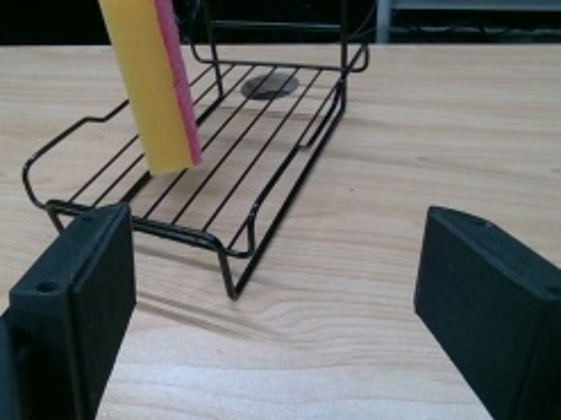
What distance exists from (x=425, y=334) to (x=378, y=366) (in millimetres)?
27

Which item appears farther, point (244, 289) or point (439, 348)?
point (244, 289)

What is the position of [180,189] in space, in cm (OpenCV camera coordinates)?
(-6.7, -1.4, 32.5)

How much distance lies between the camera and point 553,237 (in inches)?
10.38

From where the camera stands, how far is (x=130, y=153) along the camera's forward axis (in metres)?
0.367

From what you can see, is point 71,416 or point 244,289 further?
point 244,289

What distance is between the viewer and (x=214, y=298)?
9.87 inches

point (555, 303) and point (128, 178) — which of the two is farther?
point (128, 178)

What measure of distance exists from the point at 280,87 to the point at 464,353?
35.5 cm

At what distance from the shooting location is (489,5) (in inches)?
58.69

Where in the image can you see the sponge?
[148, 57]

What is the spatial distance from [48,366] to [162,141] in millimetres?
207

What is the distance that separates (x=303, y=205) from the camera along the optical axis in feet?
0.985

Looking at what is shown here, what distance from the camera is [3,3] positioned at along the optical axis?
133.9 cm

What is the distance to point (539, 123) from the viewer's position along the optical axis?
342 millimetres

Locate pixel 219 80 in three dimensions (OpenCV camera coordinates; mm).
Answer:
(-51, -105, 402)

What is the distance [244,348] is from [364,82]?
0.861 feet

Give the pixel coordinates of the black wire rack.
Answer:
(237,148)

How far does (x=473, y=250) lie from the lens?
3.39 inches
